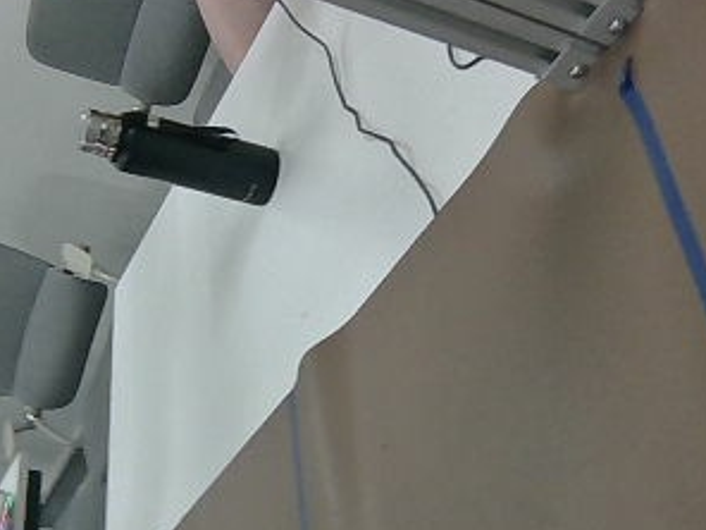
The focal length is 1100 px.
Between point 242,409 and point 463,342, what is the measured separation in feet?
2.009

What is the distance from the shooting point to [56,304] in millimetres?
3029

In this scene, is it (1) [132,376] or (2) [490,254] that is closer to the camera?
(2) [490,254]

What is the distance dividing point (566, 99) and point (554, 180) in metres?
0.045

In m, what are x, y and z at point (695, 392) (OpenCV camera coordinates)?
(0.150, 0.056, 0.485)

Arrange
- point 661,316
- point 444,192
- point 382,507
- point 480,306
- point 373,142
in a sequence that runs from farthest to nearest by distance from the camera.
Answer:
point 373,142, point 444,192, point 382,507, point 480,306, point 661,316

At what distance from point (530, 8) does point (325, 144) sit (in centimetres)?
63.7

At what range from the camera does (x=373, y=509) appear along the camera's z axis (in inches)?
28.15

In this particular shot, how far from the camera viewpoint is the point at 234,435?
1.228m

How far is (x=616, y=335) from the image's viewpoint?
0.538 metres

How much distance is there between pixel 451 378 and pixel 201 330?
79.2 cm

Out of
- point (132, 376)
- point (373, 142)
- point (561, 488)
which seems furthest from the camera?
point (132, 376)

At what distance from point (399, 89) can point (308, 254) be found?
0.210m

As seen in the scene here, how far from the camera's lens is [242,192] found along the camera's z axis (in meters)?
1.284

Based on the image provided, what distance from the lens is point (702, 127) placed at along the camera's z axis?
51.5cm

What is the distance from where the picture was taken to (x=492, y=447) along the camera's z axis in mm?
610

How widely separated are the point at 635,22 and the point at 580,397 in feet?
0.635

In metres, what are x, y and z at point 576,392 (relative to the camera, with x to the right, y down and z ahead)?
(0.112, 0.064, 0.557)

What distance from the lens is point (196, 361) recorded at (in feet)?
4.582

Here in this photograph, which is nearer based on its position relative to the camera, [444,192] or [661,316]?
[661,316]

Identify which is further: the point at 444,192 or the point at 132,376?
the point at 132,376

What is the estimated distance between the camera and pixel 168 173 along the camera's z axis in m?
1.245

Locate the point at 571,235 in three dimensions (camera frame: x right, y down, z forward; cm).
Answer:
(11.6, -1.6, 58.8)
